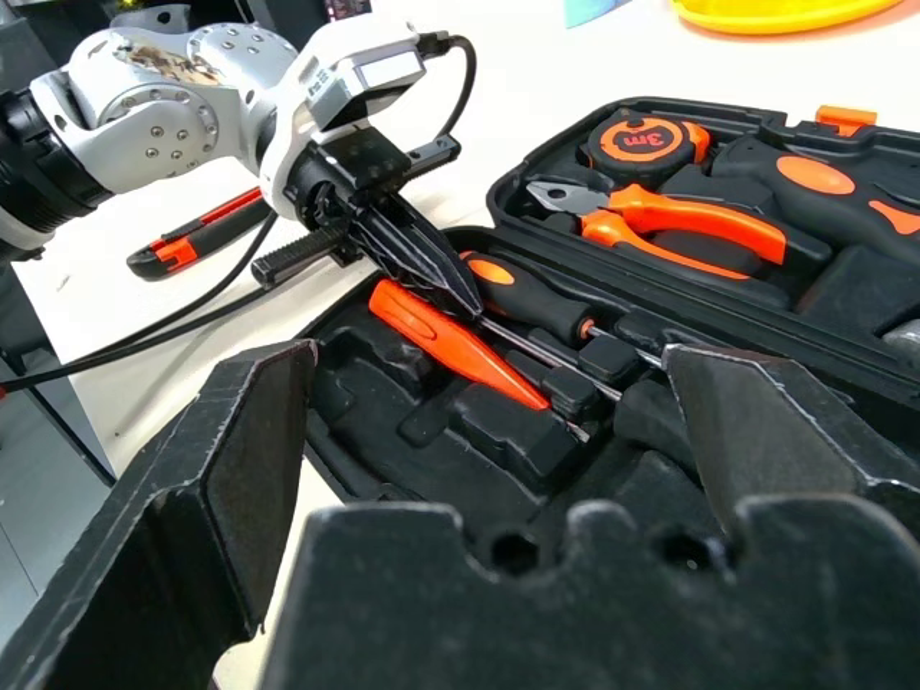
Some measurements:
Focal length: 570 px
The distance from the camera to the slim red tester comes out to 242 mm.
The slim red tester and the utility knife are 257 mm apart.
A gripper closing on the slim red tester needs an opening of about 19 mm.
